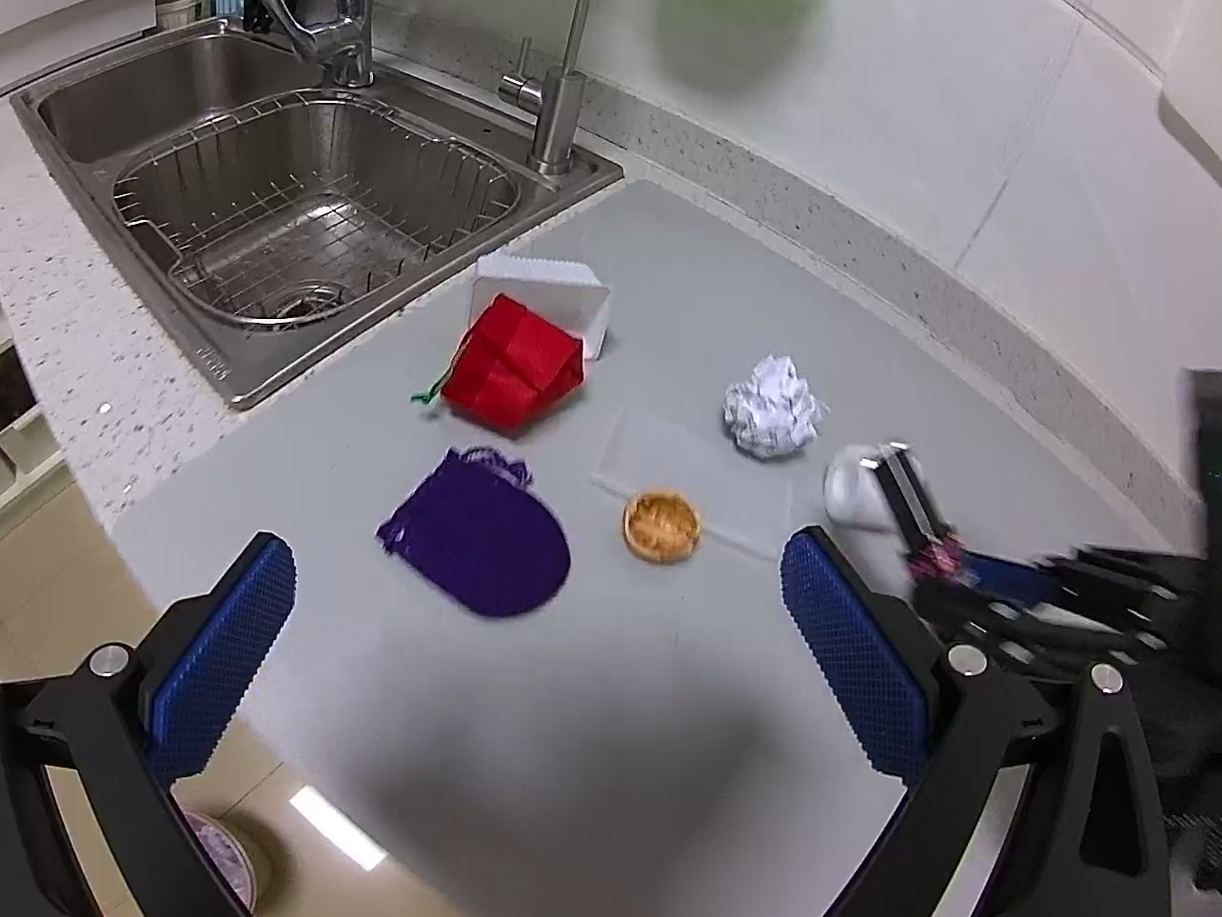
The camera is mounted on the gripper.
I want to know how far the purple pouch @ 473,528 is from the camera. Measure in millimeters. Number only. 250
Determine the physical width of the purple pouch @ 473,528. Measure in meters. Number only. 0.076
